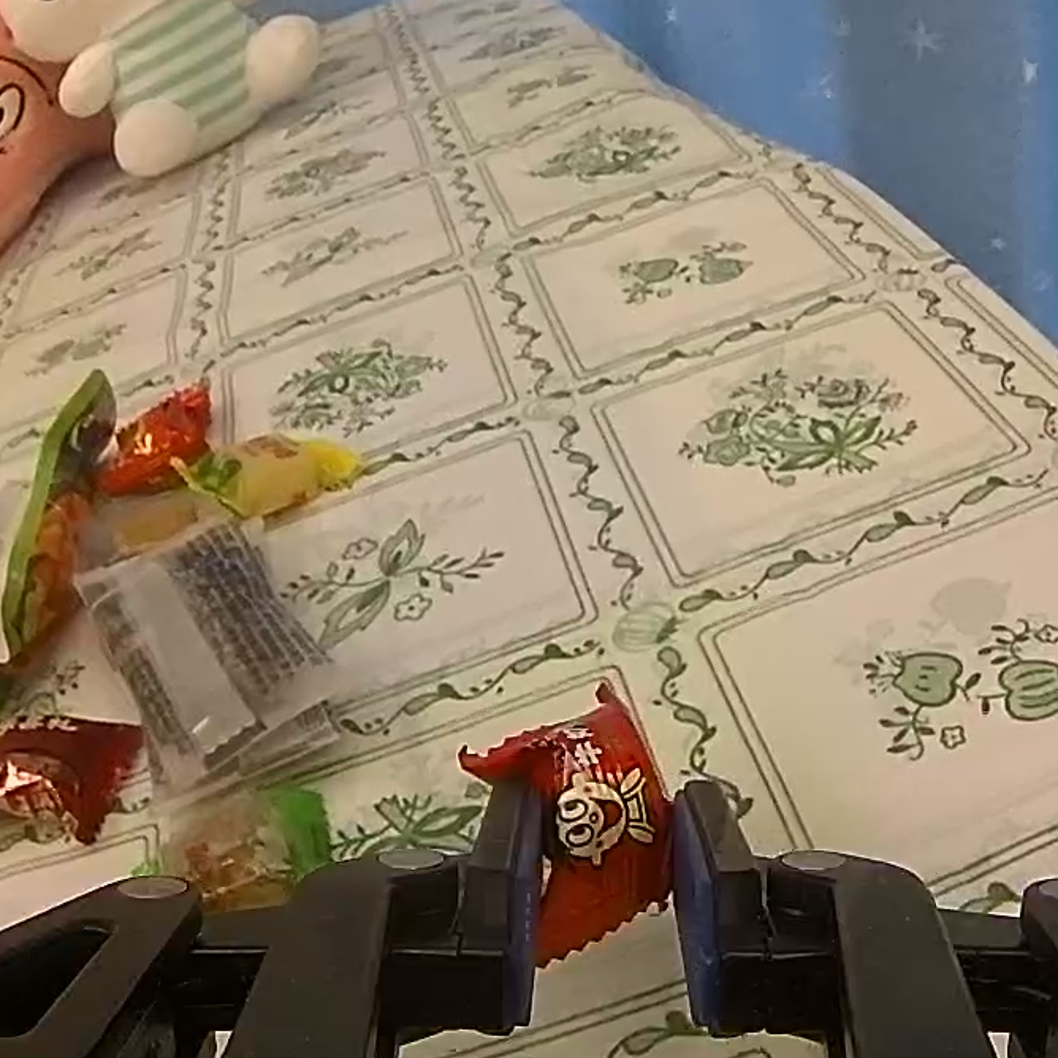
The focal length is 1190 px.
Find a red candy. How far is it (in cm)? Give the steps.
Pixel: (594, 825)
Edge pixels: (544, 727), (621, 927)
Size in the image = sqrt((621 - 544)^2 + (927 - 727)^2) = 214 px
Real size ≈ 2.6 cm
Distance = focal length * real size / size in the image = 1190 * 2.6 / 214 = 14.5 cm
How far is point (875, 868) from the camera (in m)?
0.096
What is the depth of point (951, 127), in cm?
79.9
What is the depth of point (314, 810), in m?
0.219
